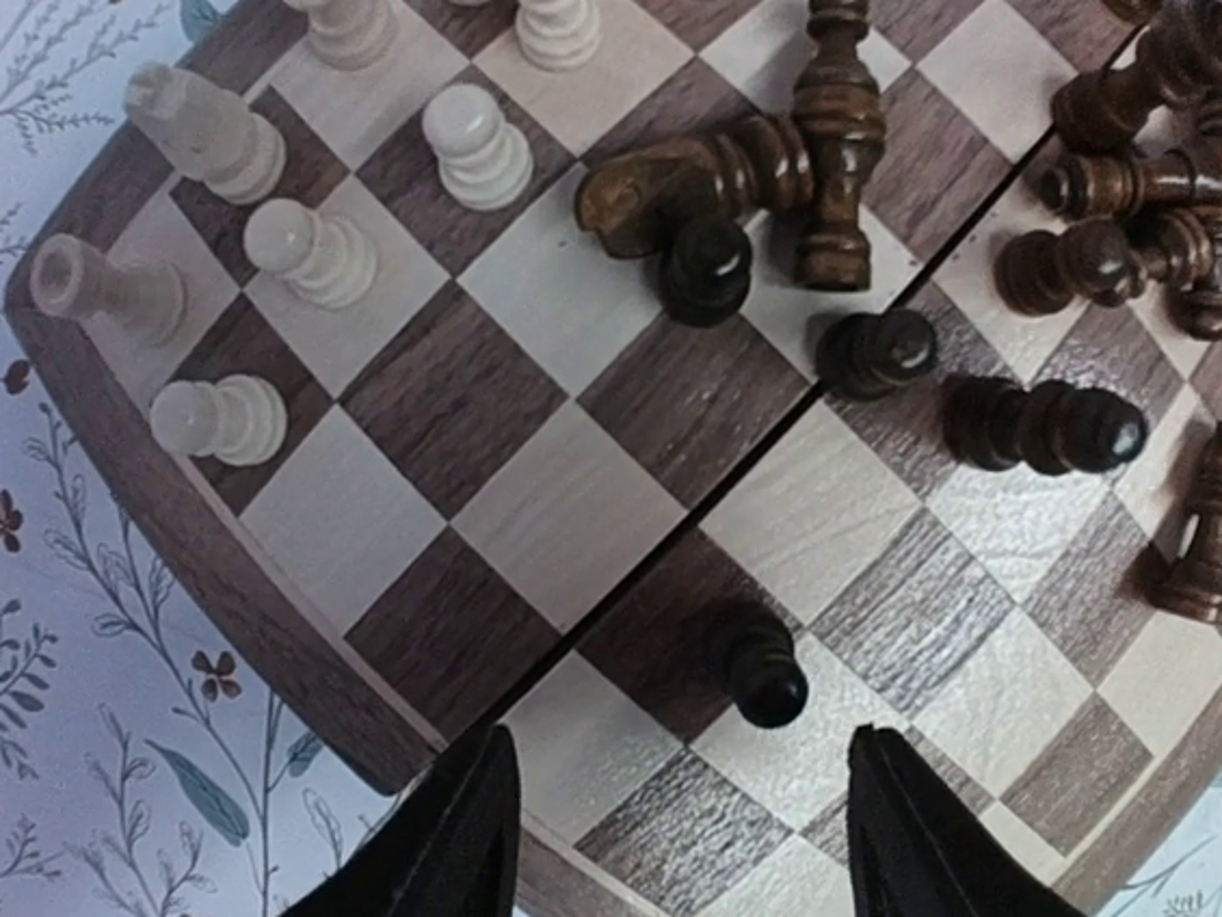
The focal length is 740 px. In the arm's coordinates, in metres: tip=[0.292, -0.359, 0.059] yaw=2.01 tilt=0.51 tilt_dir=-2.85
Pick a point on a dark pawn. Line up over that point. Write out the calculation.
Dark pawn: pixel (872, 355)
Where the gripper would land: (671, 692)
Offset right in the picture ≈ 0.028 m
Offset up in the picture ≈ 0.057 m
Picture right, in the arm's axes = (cos(yaw), sin(yaw)) = (cos(2.01), sin(2.01)) = (-0.425, 0.905)
Picture up, in the arm's axes = (-sin(yaw), cos(yaw)) = (-0.905, -0.425)
Move = offset right × picture right + offset up × picture up = 0.028 × (-0.425, 0.905) + 0.057 × (-0.905, -0.425) = (-0.063, 0.001) m
Goal = tip + move = (0.292, -0.359) + (-0.063, 0.001) = (0.229, -0.358) m
Distance to move = √((-0.063)² + 0.001²) = 0.063 m
Lined up to begin with (within 0.02 m)? 0.063 ≥ 0.02, so no
